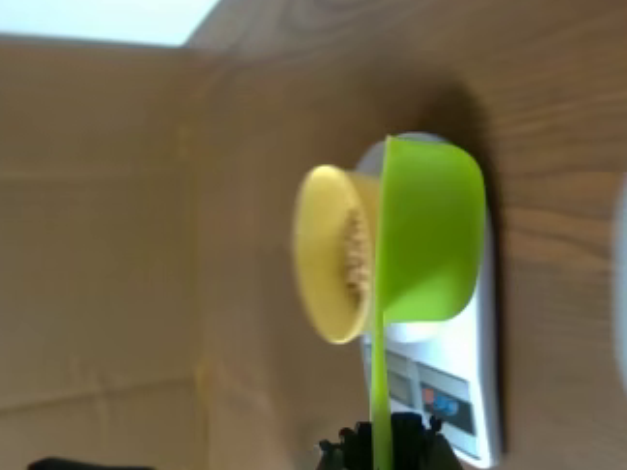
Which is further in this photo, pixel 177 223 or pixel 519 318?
pixel 177 223

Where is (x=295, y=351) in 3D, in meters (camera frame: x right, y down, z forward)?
(-0.019, 0.136, 0.731)

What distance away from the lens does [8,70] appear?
107.4cm

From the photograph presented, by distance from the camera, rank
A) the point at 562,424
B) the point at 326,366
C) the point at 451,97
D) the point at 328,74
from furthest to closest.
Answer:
the point at 326,366 > the point at 328,74 > the point at 451,97 > the point at 562,424

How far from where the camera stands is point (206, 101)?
3.367 ft

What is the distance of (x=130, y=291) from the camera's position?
3.766 ft

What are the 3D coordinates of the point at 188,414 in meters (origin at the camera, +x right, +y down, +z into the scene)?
(-0.233, 0.342, 1.197)

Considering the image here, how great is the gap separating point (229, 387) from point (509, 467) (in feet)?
2.27

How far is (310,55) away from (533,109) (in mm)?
333

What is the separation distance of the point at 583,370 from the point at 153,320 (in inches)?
37.23

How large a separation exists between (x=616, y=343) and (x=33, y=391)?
1.03 m

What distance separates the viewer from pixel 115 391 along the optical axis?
1.15 meters

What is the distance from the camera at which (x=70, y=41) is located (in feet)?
3.63

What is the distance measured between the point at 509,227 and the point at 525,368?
0.09 m

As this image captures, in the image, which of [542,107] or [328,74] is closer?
[542,107]

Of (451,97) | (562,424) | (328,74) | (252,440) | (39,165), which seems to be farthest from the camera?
(39,165)

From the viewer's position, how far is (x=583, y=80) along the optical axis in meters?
0.32

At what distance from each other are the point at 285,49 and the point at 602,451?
53.3cm

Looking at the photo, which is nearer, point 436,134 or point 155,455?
point 436,134

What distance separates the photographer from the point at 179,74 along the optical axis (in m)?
1.17

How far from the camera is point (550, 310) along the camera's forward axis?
349mm

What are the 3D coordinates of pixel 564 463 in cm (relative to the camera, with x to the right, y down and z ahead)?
(14.5, 13.2, 34.5)

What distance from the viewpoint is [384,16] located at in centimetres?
50.5
